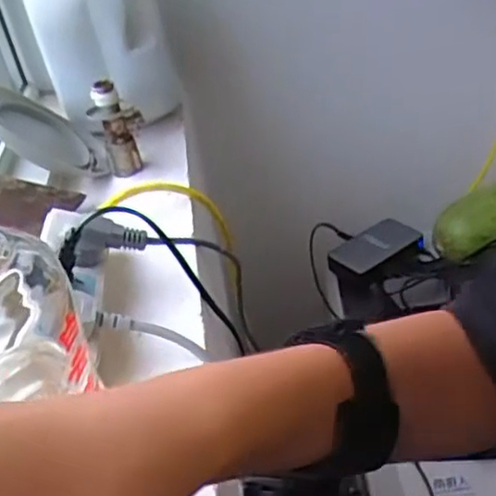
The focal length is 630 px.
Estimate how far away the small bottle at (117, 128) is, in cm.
62.5
